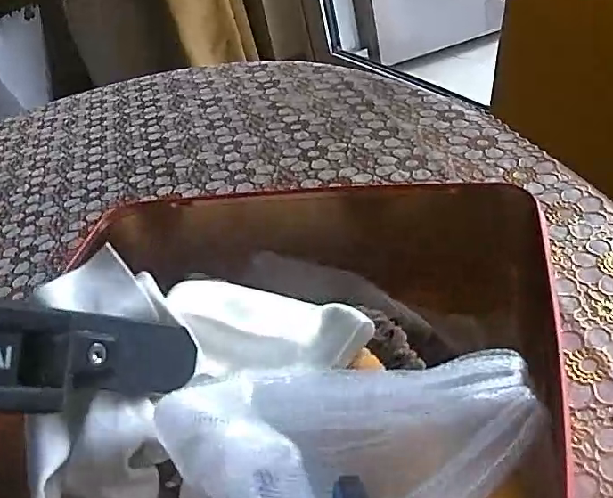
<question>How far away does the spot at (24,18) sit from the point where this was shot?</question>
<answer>1680 millimeters</answer>
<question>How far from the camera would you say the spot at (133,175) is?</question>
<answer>477 millimeters</answer>
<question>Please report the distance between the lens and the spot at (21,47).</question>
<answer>1710 millimeters</answer>
